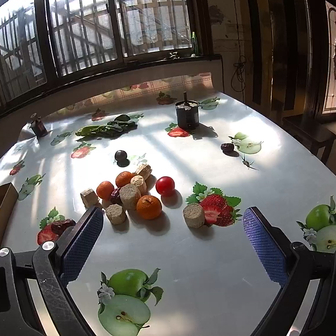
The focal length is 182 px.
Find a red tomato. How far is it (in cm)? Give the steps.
Location: (165, 185)
Opposite edges: (164, 176), (164, 197)
Size in the image = 197 - 176 = 21 px
True size ≈ 3.1 cm
Depth = focal length · true size / size in the image = 182 · 3.1 / 21 = 26.9 cm
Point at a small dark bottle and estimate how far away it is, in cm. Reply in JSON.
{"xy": [38, 126], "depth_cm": 59.3}
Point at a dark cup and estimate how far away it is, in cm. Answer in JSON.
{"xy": [187, 115], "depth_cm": 43.4}
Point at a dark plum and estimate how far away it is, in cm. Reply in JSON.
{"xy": [120, 155], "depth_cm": 36.2}
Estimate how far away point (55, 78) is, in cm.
117.2
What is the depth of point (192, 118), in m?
0.440
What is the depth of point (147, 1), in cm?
99.4
